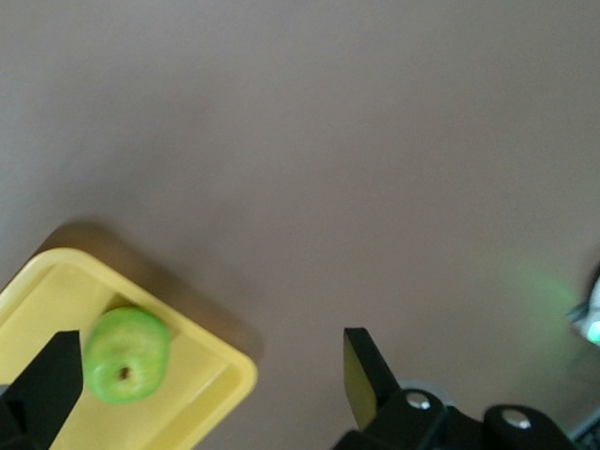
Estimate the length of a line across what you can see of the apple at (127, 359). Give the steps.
Real size ≈ 7.8 cm
Edges: (127, 307), (127, 402)
Apparent size = 402 − 307 = 95 px
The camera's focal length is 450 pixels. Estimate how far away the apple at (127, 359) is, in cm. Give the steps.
Distance = focal length × real size ÷ apparent size = 450 × 7.8 ÷ 95 = 36.9 cm
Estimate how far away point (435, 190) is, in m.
0.461
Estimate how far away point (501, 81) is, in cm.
43.1
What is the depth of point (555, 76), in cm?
44.0
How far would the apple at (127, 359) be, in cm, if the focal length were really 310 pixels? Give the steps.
Distance = focal length × real size ÷ apparent size = 310 × 7.8 ÷ 95 = 25.5 cm
